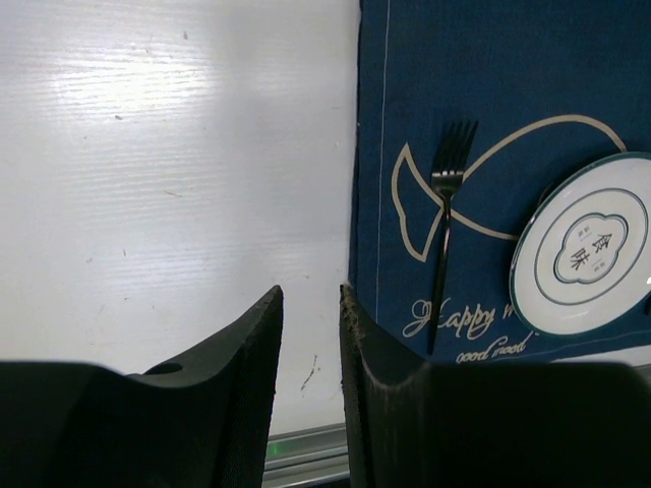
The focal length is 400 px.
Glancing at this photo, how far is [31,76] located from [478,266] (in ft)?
1.139

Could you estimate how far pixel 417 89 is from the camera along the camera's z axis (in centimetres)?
27.2

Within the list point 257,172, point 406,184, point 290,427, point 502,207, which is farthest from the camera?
point 290,427

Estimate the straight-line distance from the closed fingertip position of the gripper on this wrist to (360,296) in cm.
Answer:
19.2

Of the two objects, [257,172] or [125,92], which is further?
[257,172]

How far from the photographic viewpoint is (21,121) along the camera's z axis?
0.236 metres

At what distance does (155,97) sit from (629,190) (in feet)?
1.264

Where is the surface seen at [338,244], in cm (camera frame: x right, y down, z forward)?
(1.0, -0.3, 31.4)

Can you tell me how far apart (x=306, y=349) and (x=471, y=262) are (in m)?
0.162

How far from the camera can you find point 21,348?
0.295 m

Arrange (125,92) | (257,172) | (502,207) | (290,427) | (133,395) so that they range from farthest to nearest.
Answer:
(290,427)
(502,207)
(257,172)
(125,92)
(133,395)

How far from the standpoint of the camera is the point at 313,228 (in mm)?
304

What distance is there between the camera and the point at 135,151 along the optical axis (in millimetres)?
256

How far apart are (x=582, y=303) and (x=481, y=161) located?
0.197m

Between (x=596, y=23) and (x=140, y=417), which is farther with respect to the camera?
(x=596, y=23)

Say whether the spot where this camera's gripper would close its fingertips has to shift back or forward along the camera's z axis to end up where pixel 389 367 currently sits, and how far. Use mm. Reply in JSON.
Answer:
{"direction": "back", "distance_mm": 73}

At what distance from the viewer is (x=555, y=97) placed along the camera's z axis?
0.297m

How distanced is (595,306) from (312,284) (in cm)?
28.7

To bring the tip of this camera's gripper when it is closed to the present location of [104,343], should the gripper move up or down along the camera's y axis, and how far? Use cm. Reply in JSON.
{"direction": "down", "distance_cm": 5.7}

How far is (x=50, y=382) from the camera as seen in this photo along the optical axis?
0.109 feet

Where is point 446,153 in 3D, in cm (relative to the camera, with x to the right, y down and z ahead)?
(9.0, -7.1, 29.8)

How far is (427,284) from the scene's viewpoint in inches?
13.59

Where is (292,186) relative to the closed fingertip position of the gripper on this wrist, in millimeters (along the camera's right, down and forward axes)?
(-18, -60, 137)

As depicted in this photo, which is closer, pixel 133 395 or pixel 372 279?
pixel 133 395

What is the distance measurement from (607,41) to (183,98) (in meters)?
0.302

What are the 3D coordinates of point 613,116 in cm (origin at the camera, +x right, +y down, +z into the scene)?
(23.0, -10.5, 31.5)

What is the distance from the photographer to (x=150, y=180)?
26.5 centimetres
